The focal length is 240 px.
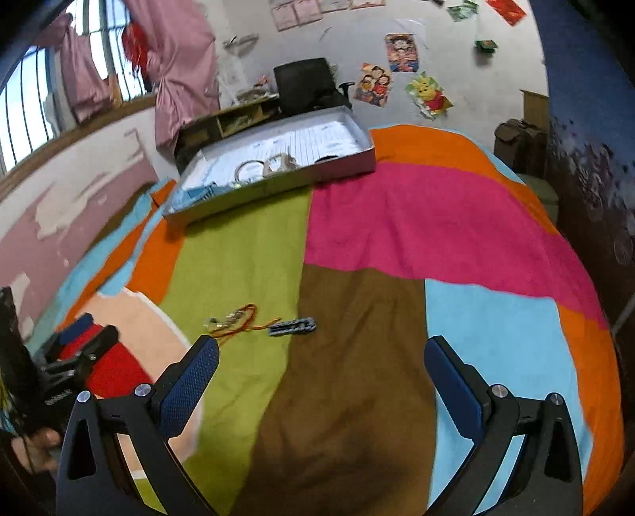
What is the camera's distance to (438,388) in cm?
8.6

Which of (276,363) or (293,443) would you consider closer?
(293,443)

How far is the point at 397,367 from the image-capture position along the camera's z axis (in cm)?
18.5

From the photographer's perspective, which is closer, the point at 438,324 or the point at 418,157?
the point at 438,324

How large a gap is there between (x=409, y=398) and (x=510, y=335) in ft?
0.39

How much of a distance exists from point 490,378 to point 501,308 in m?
0.08

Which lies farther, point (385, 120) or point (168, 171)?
point (385, 120)

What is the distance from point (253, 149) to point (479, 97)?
6.851ft

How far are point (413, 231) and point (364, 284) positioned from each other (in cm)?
8.8

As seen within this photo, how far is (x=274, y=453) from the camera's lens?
154mm

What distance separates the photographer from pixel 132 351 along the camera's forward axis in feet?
0.80

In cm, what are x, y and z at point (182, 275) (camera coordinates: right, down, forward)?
(-20.2, 1.1, 32.1)

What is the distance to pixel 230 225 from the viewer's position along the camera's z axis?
1.108ft

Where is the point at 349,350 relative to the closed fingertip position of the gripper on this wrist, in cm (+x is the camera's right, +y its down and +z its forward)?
(2.6, 3.8, 8.0)

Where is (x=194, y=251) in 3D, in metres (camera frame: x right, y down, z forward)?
(-0.190, -0.025, 0.337)

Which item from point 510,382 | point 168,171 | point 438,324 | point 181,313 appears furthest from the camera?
point 168,171

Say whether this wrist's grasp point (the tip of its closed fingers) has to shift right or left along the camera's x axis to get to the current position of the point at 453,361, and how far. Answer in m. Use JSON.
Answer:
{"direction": "right", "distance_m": 0.051}

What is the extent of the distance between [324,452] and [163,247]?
1.280 ft

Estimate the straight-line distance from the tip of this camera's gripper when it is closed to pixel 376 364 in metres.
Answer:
0.09

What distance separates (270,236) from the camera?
1.030 feet

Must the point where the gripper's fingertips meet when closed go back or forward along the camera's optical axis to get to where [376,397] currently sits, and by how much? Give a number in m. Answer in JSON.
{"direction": "forward", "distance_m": 0.041}

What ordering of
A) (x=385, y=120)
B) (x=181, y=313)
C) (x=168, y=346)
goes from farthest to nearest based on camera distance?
(x=385, y=120) > (x=181, y=313) > (x=168, y=346)

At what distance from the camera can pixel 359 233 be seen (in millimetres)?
282

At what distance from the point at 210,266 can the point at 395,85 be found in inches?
81.20

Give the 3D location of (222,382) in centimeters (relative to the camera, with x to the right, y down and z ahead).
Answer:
(-9.9, 11.7, 21.6)

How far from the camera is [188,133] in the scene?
3.327 feet

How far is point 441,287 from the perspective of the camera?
230 millimetres
